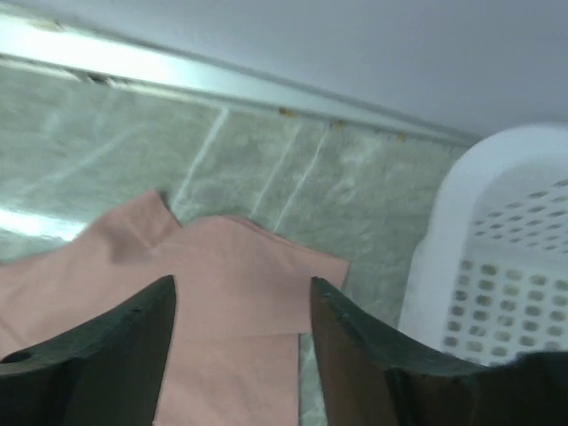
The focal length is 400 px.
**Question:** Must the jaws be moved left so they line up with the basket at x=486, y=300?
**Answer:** No.

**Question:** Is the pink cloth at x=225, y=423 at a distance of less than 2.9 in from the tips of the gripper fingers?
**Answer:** No.

